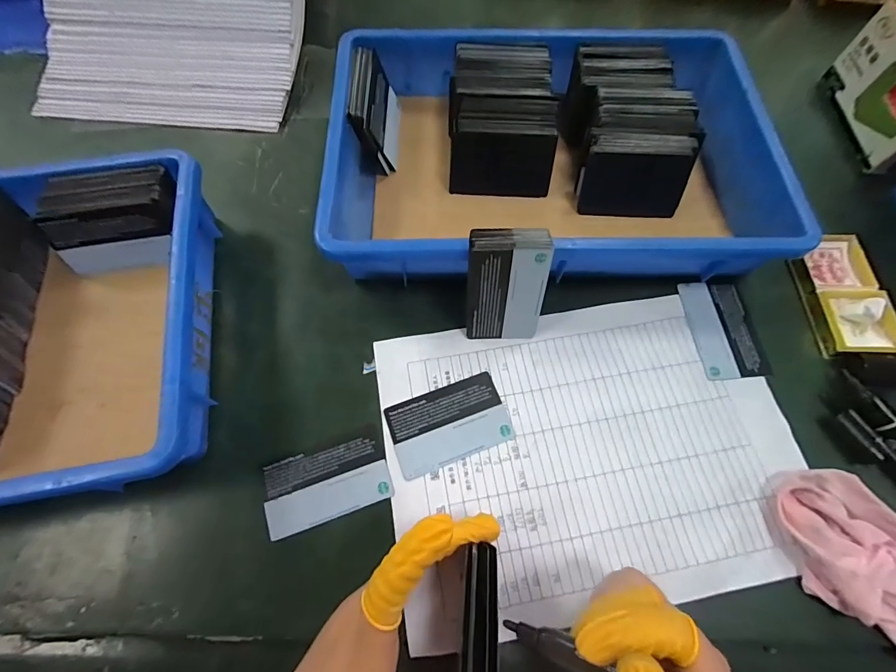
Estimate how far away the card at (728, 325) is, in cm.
32.8
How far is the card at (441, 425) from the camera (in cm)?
29.7
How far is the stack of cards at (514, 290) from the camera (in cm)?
29.6
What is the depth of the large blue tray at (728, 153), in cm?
35.3
